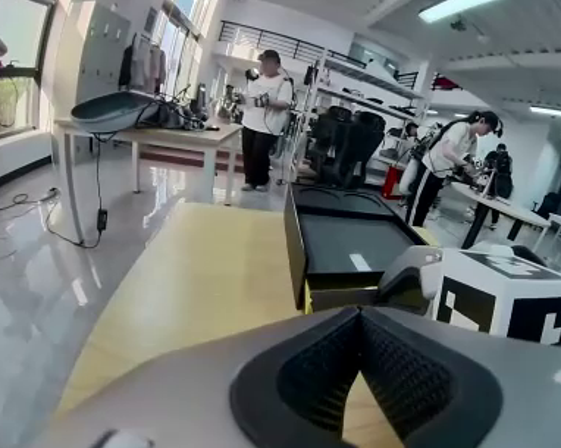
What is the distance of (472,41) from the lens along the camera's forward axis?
14.575ft

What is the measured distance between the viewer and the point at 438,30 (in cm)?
487.3

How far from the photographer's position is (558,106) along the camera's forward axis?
155.86 inches

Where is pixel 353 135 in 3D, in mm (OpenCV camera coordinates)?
(1598, -2069, 4697)

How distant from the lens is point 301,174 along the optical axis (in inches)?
281.16

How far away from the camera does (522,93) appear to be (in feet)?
16.79

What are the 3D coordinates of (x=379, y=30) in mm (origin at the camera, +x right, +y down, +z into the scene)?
(3385, -8007, 6451)

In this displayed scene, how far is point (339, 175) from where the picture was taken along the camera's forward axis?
16.692 feet

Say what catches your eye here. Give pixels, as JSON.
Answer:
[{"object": "box", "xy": [347, 238]}]

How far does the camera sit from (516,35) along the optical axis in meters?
2.77

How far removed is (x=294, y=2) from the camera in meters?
6.23
